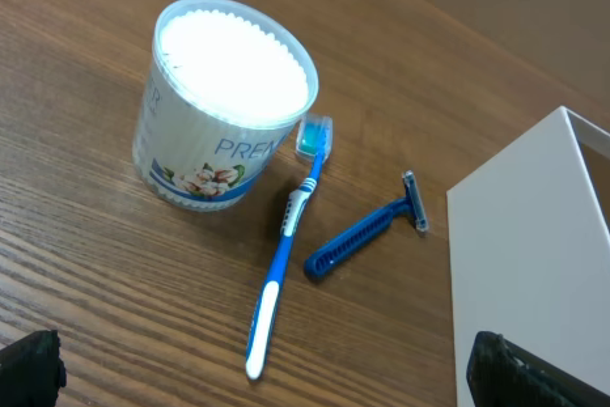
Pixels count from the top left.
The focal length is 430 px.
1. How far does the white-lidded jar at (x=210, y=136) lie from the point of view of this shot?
188 mm.
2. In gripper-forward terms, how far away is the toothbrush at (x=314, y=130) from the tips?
222 mm.
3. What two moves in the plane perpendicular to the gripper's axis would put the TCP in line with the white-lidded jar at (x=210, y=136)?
25 mm left, then 15 mm up.
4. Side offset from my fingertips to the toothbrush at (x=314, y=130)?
33 mm right.
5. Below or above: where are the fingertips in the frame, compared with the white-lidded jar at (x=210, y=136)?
Below.
